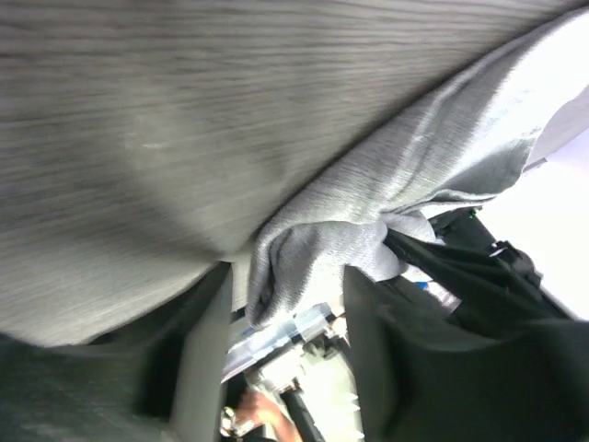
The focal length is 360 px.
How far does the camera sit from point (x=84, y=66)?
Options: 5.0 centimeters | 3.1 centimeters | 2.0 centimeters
5.0 centimeters
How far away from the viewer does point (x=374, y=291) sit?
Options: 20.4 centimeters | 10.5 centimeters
10.5 centimeters
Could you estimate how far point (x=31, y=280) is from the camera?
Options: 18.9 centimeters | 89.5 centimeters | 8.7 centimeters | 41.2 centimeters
8.7 centimeters
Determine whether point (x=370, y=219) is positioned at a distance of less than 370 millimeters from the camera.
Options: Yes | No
Yes
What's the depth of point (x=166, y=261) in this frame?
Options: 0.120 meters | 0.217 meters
0.120 meters
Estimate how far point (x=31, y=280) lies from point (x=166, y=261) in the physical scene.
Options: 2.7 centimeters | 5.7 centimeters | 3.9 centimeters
3.9 centimeters
